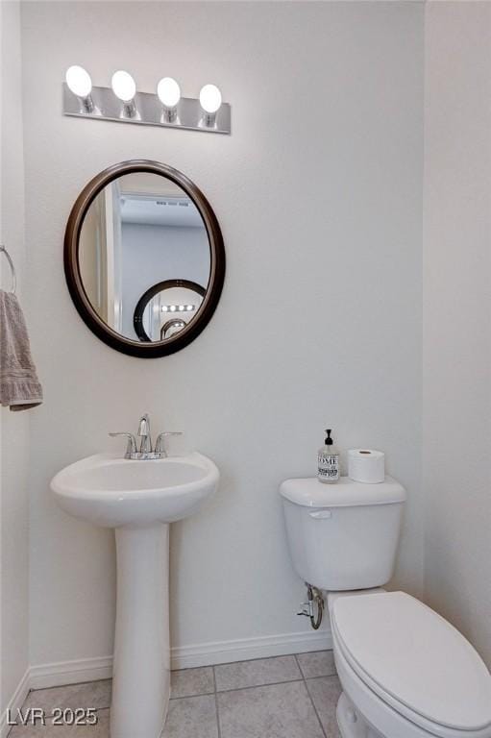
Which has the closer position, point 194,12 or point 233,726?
point 233,726

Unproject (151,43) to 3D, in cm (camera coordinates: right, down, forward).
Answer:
(-33, -116, 141)

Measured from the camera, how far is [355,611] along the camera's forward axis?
1110mm

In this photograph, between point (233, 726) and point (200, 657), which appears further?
point (200, 657)

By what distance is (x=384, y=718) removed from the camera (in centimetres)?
84

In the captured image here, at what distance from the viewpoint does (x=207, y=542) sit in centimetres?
146

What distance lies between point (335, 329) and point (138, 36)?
1261 mm

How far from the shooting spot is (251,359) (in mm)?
1481

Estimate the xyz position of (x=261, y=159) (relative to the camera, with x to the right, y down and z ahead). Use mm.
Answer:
(61, -788, 1484)

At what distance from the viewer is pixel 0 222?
1.17m

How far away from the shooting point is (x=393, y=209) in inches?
62.2

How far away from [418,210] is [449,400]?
2.52ft

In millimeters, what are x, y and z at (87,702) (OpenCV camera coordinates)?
(-512, 1085, 1286)

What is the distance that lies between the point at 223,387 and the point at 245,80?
1144 millimetres

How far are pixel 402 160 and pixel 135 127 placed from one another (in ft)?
3.39

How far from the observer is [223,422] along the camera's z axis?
146cm

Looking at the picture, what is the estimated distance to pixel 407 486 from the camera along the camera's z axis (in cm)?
160

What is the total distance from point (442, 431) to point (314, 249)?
33.3 inches

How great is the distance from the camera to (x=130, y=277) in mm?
1405

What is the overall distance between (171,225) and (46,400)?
0.75 m
